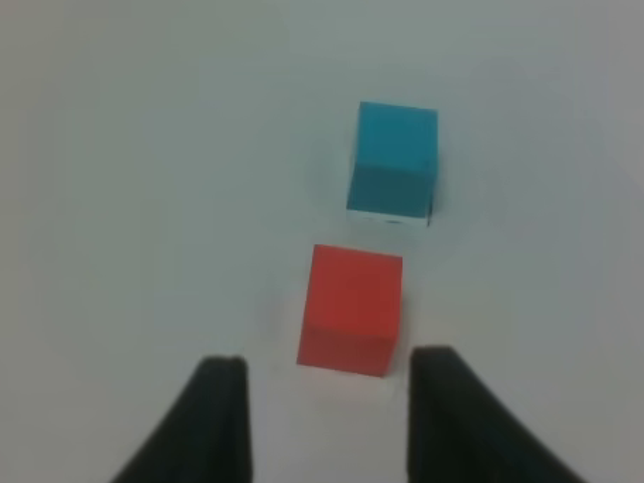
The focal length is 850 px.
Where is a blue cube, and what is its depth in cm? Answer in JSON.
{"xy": [397, 163], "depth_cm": 39.9}
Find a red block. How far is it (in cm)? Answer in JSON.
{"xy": [350, 324], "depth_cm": 34.2}
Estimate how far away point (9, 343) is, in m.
0.367
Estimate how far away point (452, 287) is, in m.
0.398
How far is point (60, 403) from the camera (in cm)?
35.2
